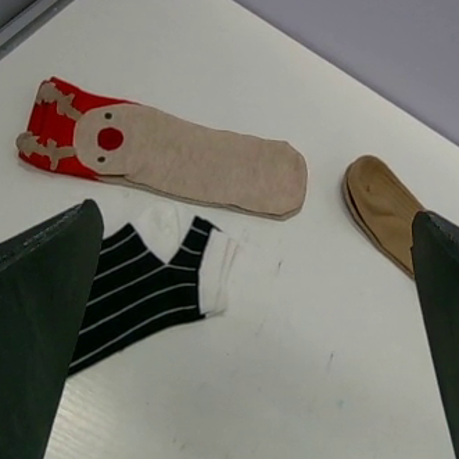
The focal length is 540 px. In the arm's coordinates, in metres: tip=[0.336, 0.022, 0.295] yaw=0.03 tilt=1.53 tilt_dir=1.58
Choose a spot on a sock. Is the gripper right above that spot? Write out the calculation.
Sock: pixel (86, 135)
Where the gripper would land: (94, 413)
Error right in the picture: about -0.051 m
Error up in the picture: about 0.204 m
Picture right, in the arm's axes = (cos(yaw), sin(yaw)) = (cos(0.03), sin(0.03)) = (1.000, 0.030)
Picture up, in the arm's axes = (-sin(yaw), cos(yaw)) = (-0.030, 1.000)
Move = error right * picture right + error up * picture up = -0.051 * (1.000, 0.030) + 0.204 * (-0.030, 1.000) = (-0.057, 0.202) m
New position = tip + move = (0.336, 0.022) + (-0.057, 0.202) = (0.279, 0.224) m
Distance to move = sqrt((-0.057)^2 + 0.202^2) = 0.210 m
Lined up (within 0.02 m)? 0.210 >= 0.02, so no
